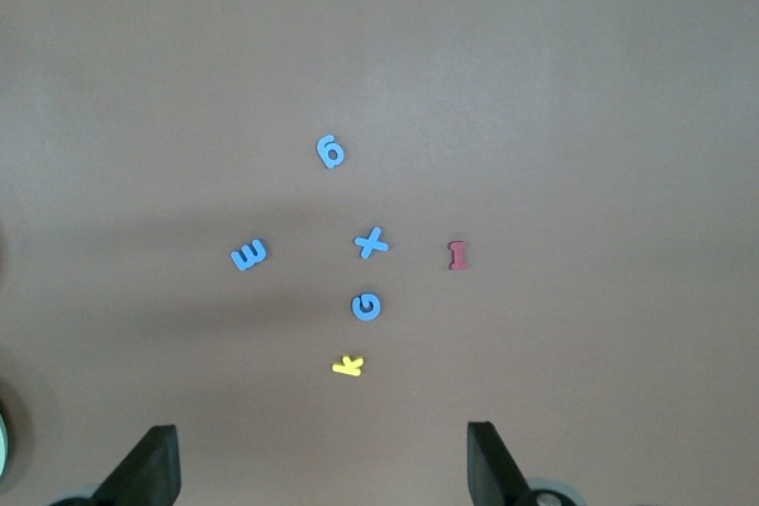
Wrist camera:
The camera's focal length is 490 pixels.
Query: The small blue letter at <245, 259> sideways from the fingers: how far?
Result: Left by 11.0 cm.
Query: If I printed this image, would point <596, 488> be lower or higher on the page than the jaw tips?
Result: Lower.
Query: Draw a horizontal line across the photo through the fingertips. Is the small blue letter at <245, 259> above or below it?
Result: Above.
